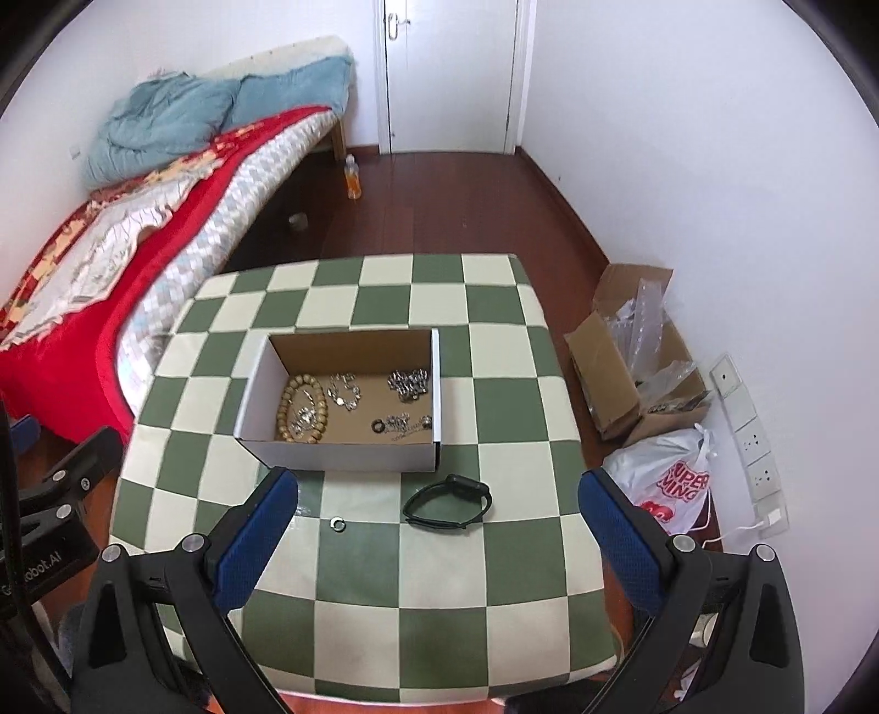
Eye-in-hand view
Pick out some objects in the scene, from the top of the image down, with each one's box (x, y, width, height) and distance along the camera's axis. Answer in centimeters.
1. orange bottle: [344, 154, 18, 46]; 146.3 cm
2. brown cardboard box: [566, 264, 142, 180]; 71.7 cm
3. brown cardboard box: [233, 328, 209, 144]; 33.3 cm
4. wooden bead bracelet: [277, 374, 50, 70]; 33.3 cm
5. white plastic bag: [603, 424, 107, 110]; 57.0 cm
6. black bracelet: [402, 474, 90, 56]; 28.2 cm

